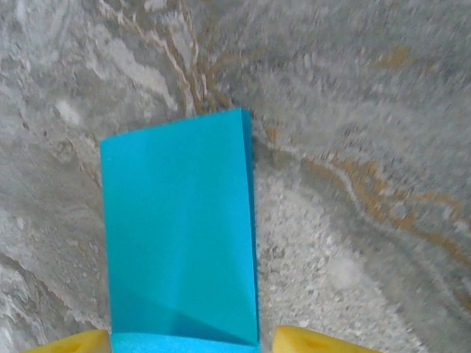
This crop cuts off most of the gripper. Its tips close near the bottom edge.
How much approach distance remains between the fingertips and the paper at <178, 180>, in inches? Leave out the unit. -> 3.7
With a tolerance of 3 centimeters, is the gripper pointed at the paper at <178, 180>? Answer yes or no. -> Yes.
